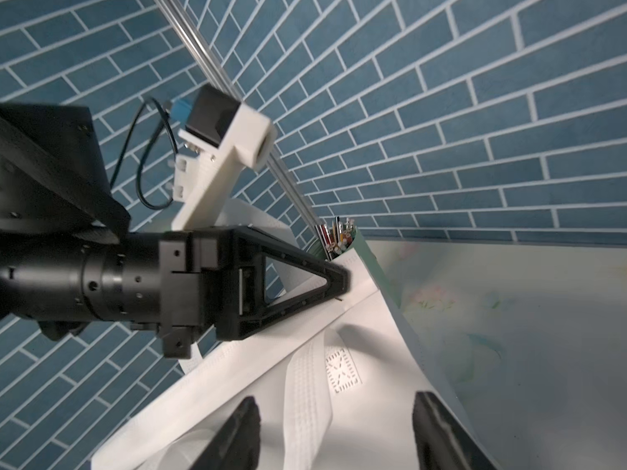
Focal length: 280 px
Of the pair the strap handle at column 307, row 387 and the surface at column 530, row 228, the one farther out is the surface at column 530, row 228.
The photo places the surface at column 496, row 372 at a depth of 13 inches.
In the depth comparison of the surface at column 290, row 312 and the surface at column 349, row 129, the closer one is the surface at column 290, row 312.
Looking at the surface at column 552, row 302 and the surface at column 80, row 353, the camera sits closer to the surface at column 552, row 302.
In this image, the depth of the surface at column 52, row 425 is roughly 23 inches.
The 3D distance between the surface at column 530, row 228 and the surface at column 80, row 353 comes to 35 inches.
